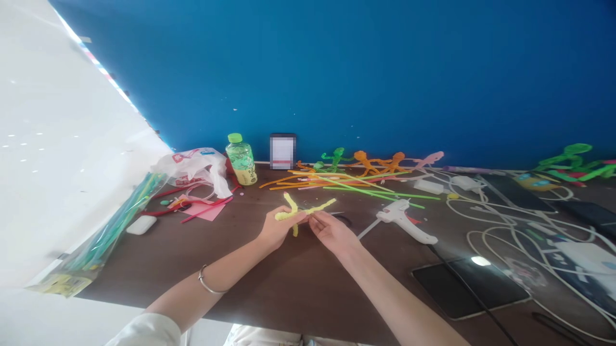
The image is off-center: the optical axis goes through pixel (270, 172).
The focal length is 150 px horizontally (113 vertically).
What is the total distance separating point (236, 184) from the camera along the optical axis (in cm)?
48.6

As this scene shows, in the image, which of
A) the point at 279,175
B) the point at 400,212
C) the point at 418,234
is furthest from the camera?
the point at 279,175

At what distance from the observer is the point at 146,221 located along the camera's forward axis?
0.376m

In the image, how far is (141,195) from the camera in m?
0.411

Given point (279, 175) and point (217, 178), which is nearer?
point (217, 178)

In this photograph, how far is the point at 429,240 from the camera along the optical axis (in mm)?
310

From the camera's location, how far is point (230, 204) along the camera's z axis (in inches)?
16.55

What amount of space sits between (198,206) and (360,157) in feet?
1.659

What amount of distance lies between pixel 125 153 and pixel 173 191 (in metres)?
0.187

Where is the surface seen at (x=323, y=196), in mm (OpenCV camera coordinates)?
(149, 89, 432)

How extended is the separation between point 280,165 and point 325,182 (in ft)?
0.567

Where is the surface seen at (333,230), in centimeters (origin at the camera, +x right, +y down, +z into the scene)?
(11.9, 14.7, 29.3)

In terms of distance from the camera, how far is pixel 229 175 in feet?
1.652

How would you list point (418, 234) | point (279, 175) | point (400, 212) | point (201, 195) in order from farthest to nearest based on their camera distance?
point (279, 175) > point (201, 195) > point (400, 212) > point (418, 234)

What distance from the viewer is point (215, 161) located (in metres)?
0.382

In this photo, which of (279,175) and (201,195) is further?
(279,175)

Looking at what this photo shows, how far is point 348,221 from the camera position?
368 mm

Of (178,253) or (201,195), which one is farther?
(201,195)

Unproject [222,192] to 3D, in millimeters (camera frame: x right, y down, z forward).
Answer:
(-118, 64, 373)

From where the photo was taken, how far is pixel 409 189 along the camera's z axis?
17.41 inches

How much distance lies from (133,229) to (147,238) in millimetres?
45

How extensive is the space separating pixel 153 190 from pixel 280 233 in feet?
1.236

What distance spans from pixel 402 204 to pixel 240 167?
1.374ft
